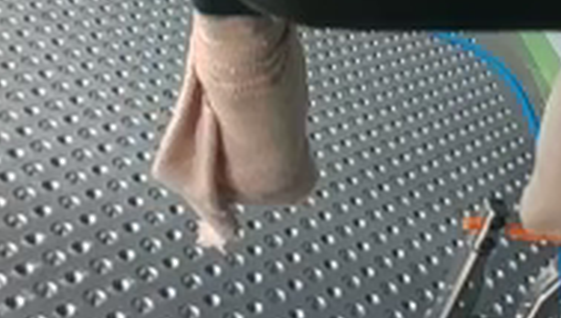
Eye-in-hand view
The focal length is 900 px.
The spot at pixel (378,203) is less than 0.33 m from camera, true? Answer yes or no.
no
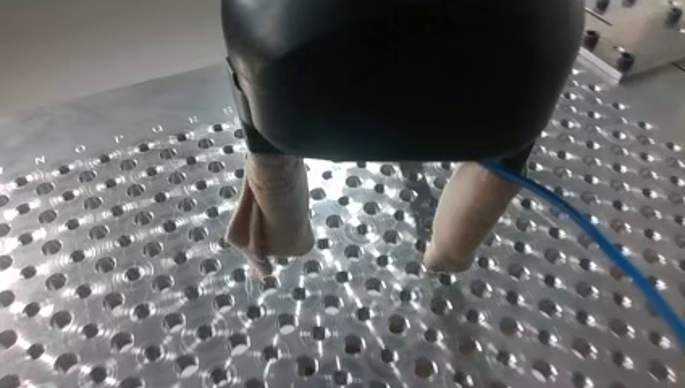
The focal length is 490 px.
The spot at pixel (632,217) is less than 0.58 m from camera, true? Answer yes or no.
yes
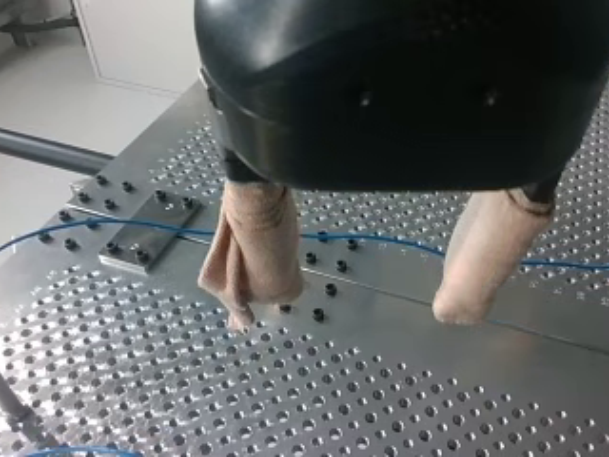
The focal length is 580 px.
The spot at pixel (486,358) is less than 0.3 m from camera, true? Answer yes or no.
no
